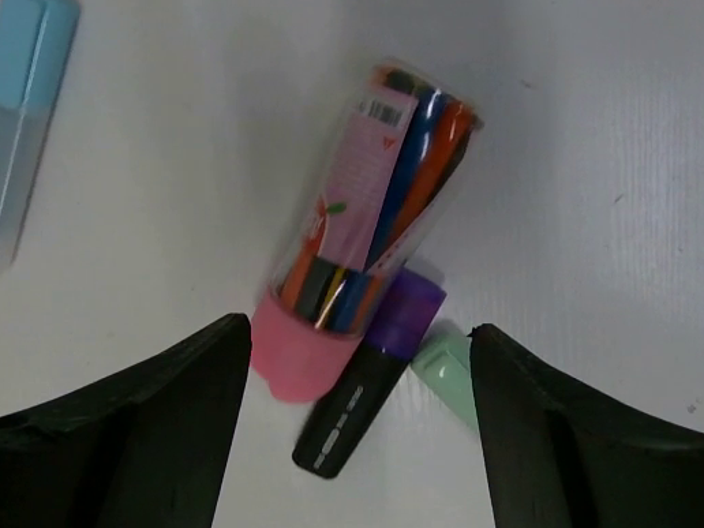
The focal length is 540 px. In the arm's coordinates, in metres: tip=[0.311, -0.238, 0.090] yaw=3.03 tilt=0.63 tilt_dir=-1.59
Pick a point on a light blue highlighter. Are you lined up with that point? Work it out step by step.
Light blue highlighter: at (38, 15)
Going straight down, the gripper lands at: (370, 290)
Offset right in the image ≈ -0.120 m
Offset up in the image ≈ 0.095 m
Image right, in the arm's axes = (cos(yaw), sin(yaw)) = (cos(3.03), sin(3.03)) = (-0.994, 0.111)
Image up, in the arm's axes = (-sin(yaw), cos(yaw)) = (-0.111, -0.994)
Move = offset right × image right + offset up × image up = -0.120 × (-0.994, 0.111) + 0.095 × (-0.111, -0.994) = (0.109, -0.108) m
New position = tip + move = (0.311, -0.238) + (0.109, -0.108) = (0.420, -0.346) m
Distance to move = √(0.109² + (-0.108)²) = 0.153 m
Lined up (within 0.02 m)? 0.153 ≥ 0.02, so no
